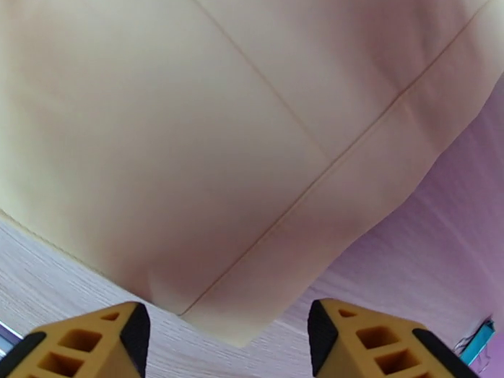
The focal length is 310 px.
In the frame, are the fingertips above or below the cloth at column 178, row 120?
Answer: Below.
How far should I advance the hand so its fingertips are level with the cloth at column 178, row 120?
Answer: Approximately 3.3 cm.
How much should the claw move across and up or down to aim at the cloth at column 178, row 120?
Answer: 1.7 cm to the left and 5.4 cm up.
